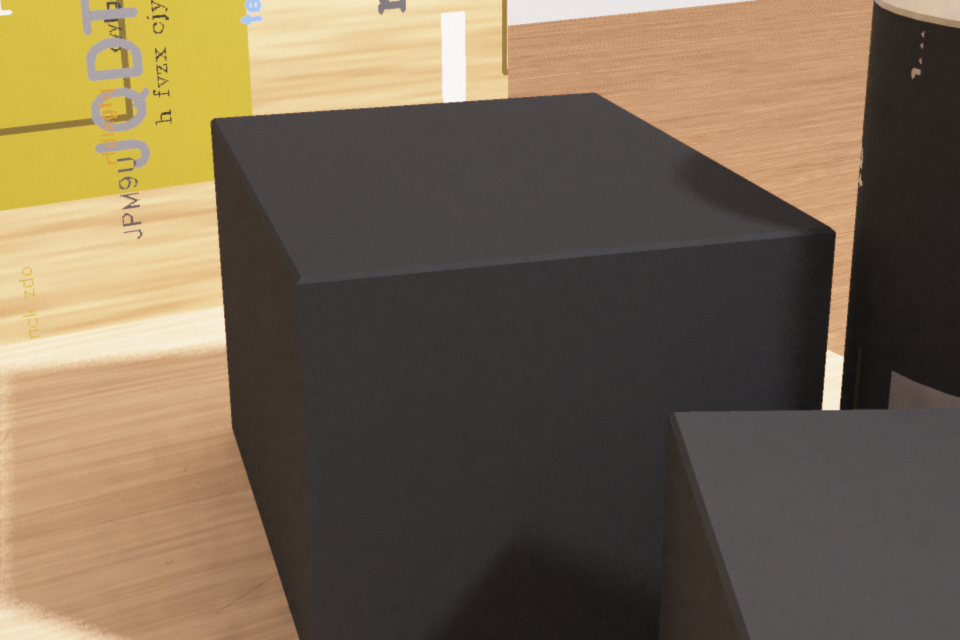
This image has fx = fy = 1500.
the spot at (588,89) observed depth:
162.4in
far object the spot at (719,153) vs the box located at (493,353):
the spot at (719,153)
farthest of the spot at (725,147) and the spot at (153,313):
the spot at (725,147)
the spot at (681,368) z-depth:
9.4in
which nearer the spot at (262,167) vs the spot at (103,34):
the spot at (262,167)
